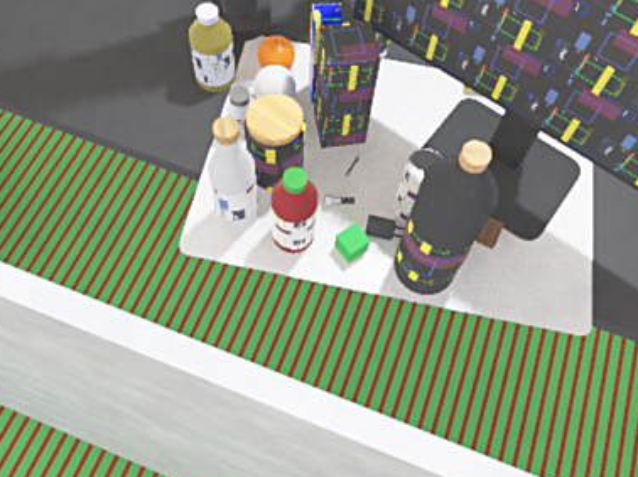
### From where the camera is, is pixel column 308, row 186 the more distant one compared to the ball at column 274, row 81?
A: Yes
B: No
B: No

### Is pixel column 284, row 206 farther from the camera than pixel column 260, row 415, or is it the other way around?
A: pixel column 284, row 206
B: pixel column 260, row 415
A: pixel column 284, row 206

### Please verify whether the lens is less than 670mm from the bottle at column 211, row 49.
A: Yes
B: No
B: No

